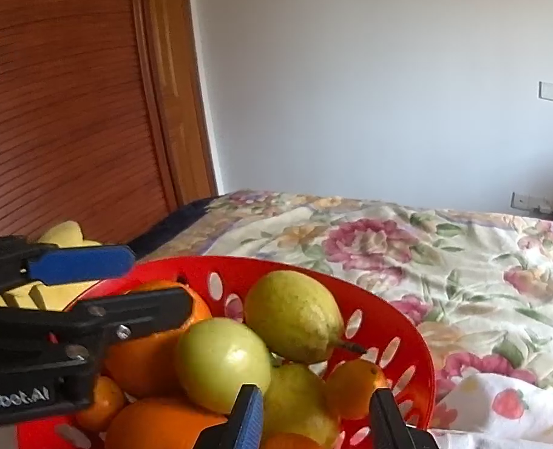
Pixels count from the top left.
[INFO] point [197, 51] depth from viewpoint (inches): 82.1
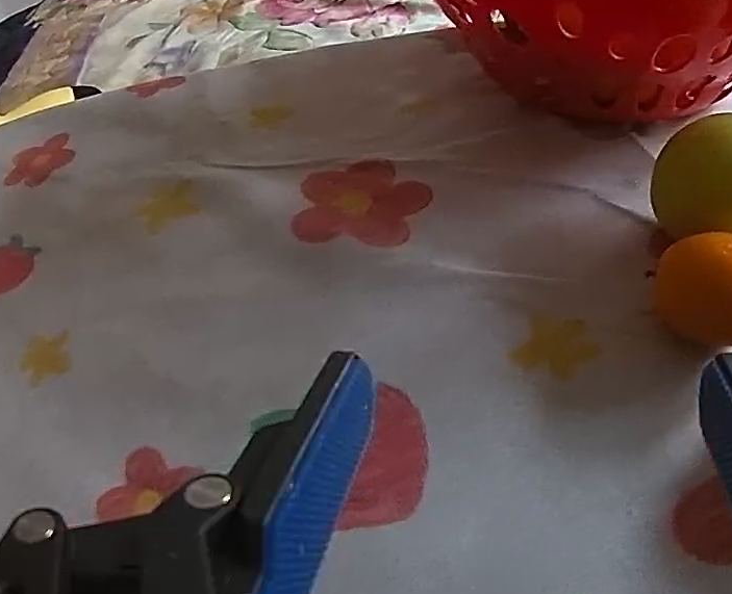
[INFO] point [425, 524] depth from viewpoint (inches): 6.2
